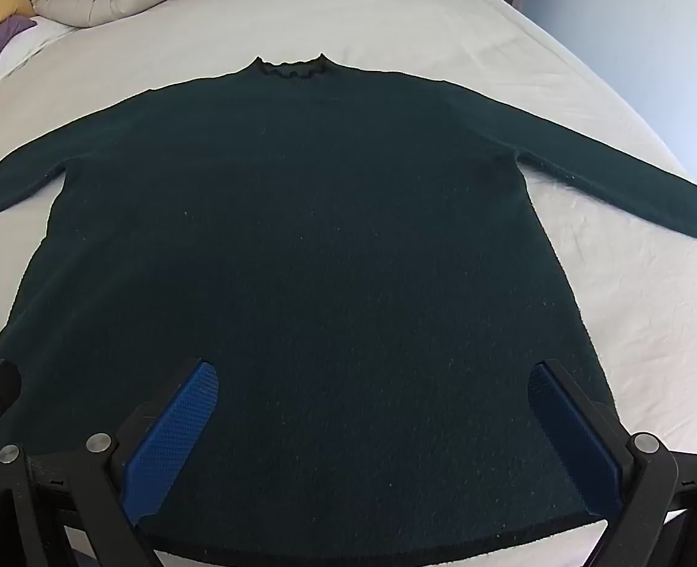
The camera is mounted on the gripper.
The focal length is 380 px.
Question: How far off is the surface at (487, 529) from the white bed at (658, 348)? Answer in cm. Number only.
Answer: 28.0

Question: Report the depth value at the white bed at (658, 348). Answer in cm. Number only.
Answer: 30.9

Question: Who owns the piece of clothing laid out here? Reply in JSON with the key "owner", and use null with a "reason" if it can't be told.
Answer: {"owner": null, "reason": "The photo doesn't show who owns it."}

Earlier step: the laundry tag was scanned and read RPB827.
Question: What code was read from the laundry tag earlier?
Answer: The laundry tag read RPB827.

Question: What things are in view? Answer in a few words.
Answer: A sweater, a bed, pillows or cushions, gripper fingers

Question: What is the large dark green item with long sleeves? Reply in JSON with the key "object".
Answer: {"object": "sweater"}

